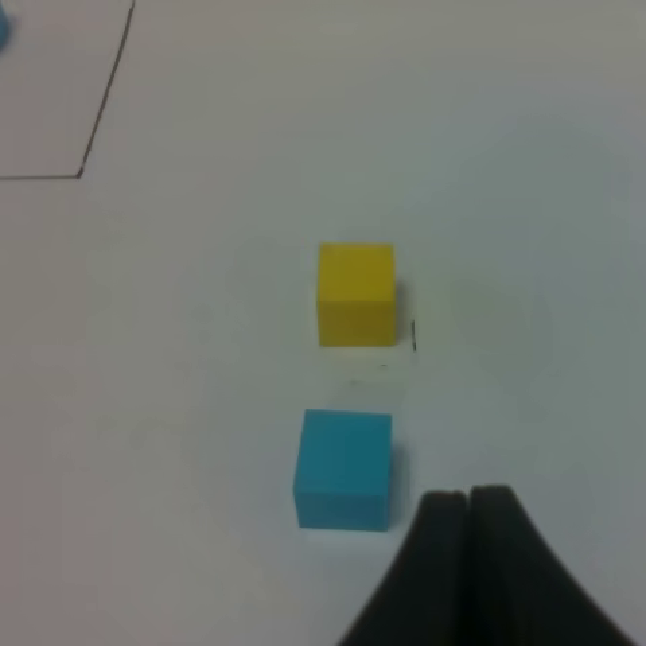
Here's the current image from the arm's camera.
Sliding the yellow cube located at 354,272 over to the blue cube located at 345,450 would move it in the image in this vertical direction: down.
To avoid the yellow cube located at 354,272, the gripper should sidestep right.
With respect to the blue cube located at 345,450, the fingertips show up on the right side of the frame.
